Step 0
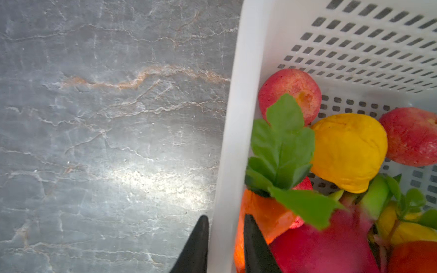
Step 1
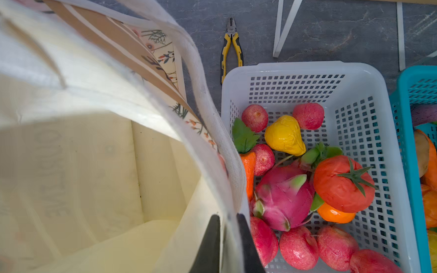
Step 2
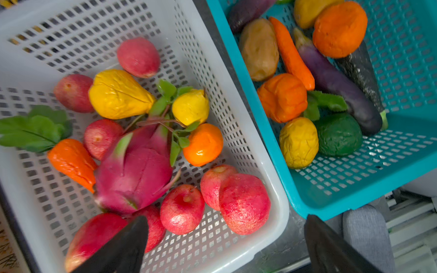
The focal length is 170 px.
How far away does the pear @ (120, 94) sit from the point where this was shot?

about 232 millimeters

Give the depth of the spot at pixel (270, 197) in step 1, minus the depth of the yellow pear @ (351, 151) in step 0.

129 millimeters

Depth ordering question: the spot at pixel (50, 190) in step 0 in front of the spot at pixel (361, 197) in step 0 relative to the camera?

no

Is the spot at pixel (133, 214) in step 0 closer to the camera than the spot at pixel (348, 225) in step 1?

yes

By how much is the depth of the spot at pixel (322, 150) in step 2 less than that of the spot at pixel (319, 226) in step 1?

75 millimeters

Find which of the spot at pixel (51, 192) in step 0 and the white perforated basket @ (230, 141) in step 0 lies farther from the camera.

the spot at pixel (51, 192) in step 0

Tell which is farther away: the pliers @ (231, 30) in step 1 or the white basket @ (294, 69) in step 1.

the pliers

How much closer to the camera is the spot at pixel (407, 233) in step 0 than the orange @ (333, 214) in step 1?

128 millimeters

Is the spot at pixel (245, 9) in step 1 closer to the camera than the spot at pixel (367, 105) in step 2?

no

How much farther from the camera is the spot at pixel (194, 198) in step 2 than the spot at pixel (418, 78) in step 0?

99 millimeters

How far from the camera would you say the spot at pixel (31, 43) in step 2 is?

about 217 millimeters

